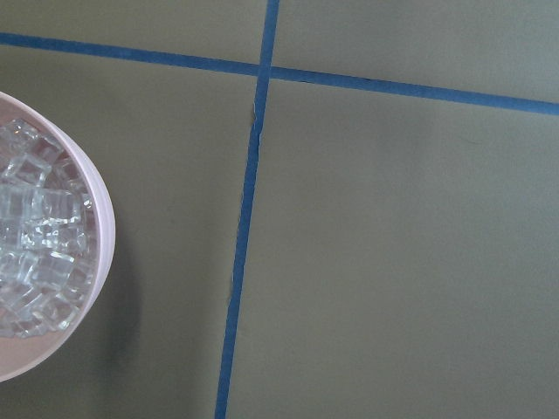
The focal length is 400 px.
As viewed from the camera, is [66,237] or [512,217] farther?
[512,217]

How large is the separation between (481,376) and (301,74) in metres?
0.312

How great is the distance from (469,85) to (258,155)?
7.53 inches

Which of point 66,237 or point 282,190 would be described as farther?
point 282,190

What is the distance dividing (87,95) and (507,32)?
36.4 centimetres

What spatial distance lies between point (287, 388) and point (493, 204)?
0.800 ft

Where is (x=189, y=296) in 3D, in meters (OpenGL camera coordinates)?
(-0.081, -0.078, -0.357)

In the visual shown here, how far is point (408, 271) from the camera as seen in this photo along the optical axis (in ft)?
1.170

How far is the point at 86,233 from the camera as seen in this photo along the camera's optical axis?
30.3 centimetres

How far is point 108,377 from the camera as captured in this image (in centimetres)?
36.1

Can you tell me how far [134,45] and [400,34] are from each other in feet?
0.749

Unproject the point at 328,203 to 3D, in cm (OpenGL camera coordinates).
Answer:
(4.2, 0.4, -35.3)

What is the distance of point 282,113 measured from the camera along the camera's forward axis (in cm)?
34.9

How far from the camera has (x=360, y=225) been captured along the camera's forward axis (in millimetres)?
354

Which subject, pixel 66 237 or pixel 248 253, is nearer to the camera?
pixel 66 237

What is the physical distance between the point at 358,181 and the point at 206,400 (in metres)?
0.238

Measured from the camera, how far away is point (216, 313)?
14.10 inches

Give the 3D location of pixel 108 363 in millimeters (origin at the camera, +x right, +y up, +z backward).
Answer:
(-153, -139, -360)

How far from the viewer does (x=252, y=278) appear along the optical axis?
357 mm

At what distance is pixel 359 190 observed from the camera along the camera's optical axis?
35.3cm

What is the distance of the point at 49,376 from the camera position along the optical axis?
14.20 inches
